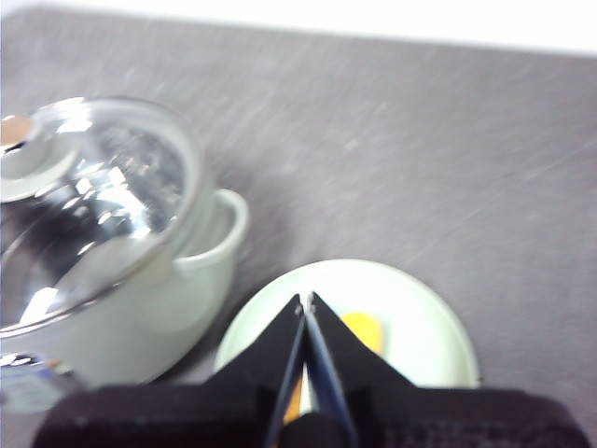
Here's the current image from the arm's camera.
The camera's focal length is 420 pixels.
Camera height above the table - 35.1 cm
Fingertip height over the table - 23.3 cm
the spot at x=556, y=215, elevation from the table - 0.0 cm
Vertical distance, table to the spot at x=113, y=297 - 13.3 cm
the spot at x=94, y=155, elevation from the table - 10.3 cm
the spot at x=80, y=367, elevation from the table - 9.0 cm
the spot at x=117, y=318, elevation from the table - 11.5 cm
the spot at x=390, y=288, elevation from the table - 1.7 cm
